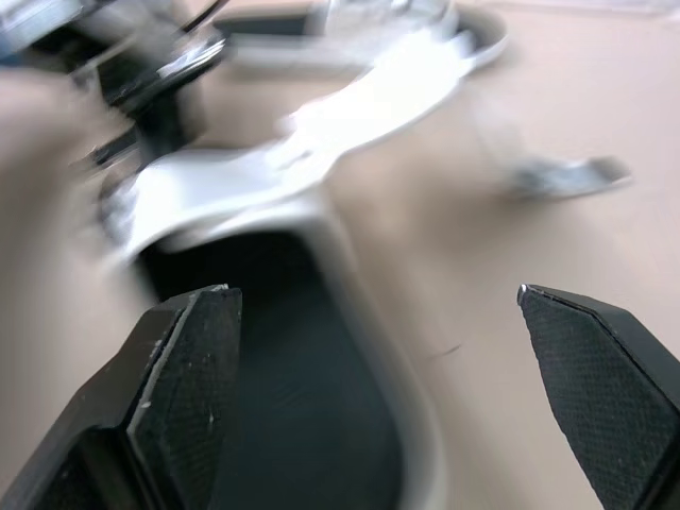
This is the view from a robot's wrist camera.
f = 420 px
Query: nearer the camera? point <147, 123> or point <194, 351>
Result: point <194, 351>
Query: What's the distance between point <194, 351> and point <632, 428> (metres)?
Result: 0.072 m
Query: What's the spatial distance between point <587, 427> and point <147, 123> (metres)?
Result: 0.241 m
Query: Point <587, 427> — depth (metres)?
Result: 0.076 m
